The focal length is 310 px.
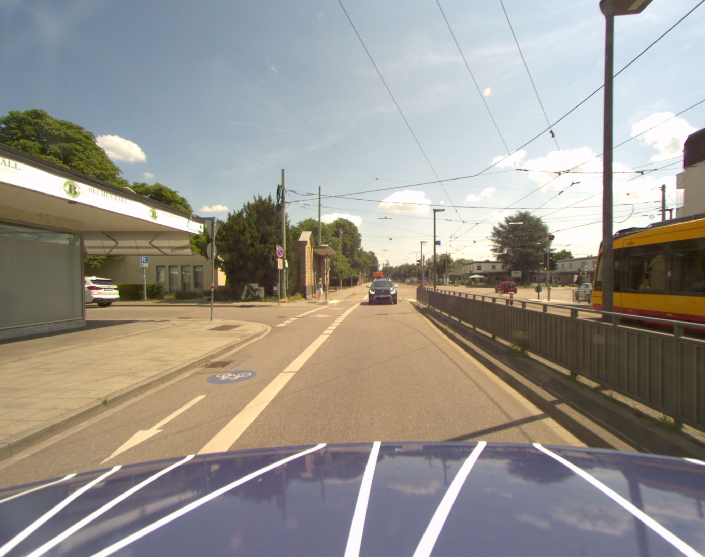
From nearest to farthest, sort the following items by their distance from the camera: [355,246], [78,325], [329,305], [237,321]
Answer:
1. [78,325]
2. [237,321]
3. [329,305]
4. [355,246]

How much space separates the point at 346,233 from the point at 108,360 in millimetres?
55778

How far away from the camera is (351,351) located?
7.36 meters

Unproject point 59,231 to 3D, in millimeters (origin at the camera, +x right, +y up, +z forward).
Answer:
(-7679, 1216, 8951)

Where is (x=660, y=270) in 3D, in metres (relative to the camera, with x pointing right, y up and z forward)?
(10.24, 0.28, 9.46)

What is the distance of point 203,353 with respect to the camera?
283 inches

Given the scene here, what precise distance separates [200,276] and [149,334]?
1887 cm

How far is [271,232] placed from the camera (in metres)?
21.1

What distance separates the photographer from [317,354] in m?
7.23

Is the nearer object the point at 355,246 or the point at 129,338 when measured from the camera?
the point at 129,338

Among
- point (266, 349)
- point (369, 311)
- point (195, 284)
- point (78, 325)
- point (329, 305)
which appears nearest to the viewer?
point (266, 349)

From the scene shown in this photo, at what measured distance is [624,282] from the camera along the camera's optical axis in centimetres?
1003

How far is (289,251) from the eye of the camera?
22.0m

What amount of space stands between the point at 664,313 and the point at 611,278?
7968mm

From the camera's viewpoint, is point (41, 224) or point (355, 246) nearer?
point (41, 224)

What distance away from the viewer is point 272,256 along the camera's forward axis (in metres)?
22.8

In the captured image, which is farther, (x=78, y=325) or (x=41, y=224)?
(x=78, y=325)

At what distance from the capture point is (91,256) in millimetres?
11949

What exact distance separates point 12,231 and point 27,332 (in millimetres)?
3176

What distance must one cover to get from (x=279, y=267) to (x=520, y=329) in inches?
604

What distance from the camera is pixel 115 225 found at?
9276mm

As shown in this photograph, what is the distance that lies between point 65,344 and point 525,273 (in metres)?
83.7

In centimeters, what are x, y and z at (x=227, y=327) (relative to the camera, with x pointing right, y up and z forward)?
(-429, -170, 1122)
